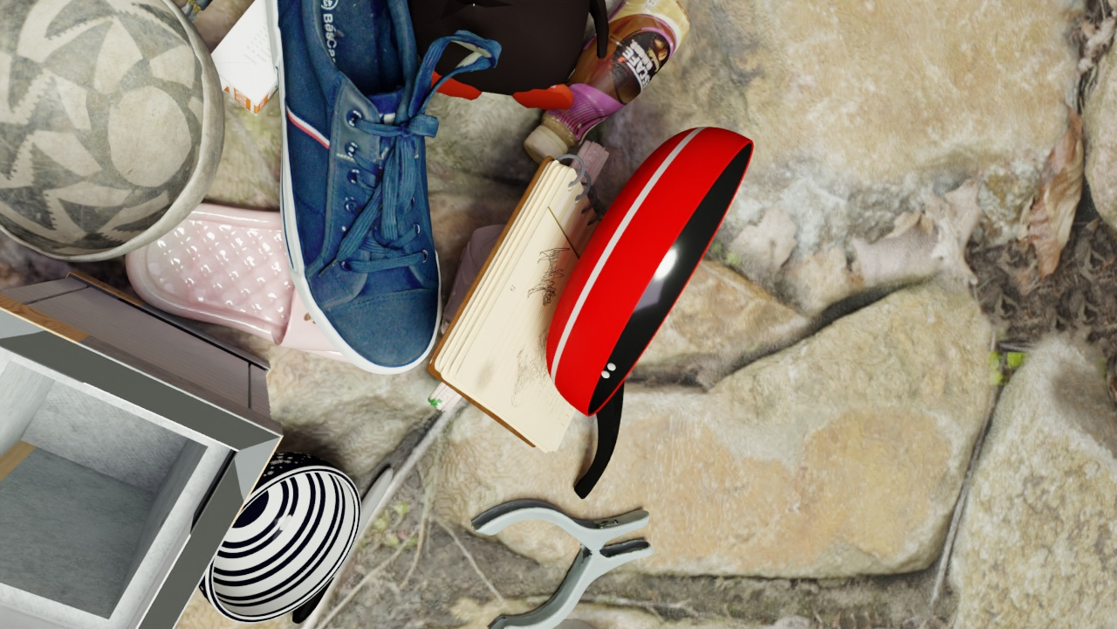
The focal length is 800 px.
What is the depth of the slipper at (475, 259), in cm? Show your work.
Edge pixels: (591, 141), (429, 404)
Physical size across the line of sight: about 23.6 cm
Apparent size = sqrt((591 - 429)^2 + (404 - 141)^2) = 309 px
Depth = focal length * physical size / apparent size = 800 * 23.6 / 309 = 61.1 cm
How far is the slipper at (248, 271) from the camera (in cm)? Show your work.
Edge pixels: (132, 287), (336, 347)
Physical size across the line of sight: about 15.4 cm
Apparent size = sqrt((336 - 132)^2 + (347 - 287)^2) = 213 px
Depth = focal length * physical size / apparent size = 800 * 15.4 / 213 = 57.8 cm
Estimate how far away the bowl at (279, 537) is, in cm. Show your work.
Edge pixels: (332, 465), (237, 621)
Physical size across the line of sight: about 13.1 cm
Apparent size = sqrt((332 - 237)^2 + (621 - 465)^2) = 183 px
Depth = focal length * physical size / apparent size = 800 * 13.1 / 183 = 57.3 cm
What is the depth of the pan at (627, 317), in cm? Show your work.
Edge pixels: (742, 134), (573, 488)
Physical size across the line of sight: about 28.8 cm
Apparent size = sqrt((742 - 573)^2 + (488 - 134)^2) = 392 px
Depth = focal length * physical size / apparent size = 800 * 28.8 / 392 = 58.8 cm
